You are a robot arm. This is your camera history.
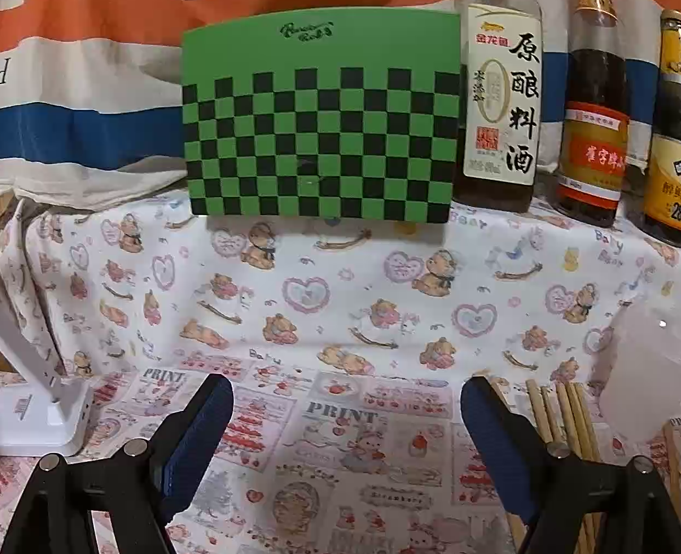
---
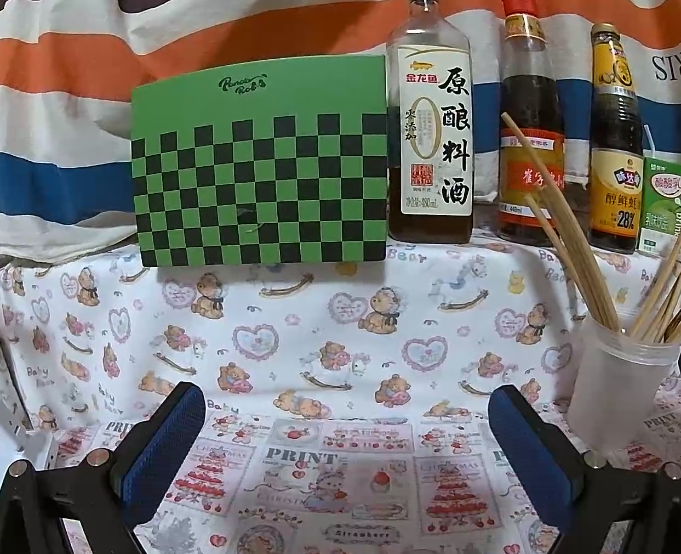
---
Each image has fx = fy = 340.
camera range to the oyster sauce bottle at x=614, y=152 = 22 centimetres
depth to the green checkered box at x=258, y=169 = 19 centimetres
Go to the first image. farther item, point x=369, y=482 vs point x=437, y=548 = point x=369, y=482
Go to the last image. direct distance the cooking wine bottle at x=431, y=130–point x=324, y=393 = 23 centimetres
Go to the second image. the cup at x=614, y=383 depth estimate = 18 centimetres
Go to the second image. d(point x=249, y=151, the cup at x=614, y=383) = 30 centimetres
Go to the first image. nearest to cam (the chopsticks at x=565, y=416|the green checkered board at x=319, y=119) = the green checkered board
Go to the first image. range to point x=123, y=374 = 29 centimetres
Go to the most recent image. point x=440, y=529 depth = 16 centimetres
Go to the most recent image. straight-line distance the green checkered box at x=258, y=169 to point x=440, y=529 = 25 centimetres
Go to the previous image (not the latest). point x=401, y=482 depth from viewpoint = 18 centimetres
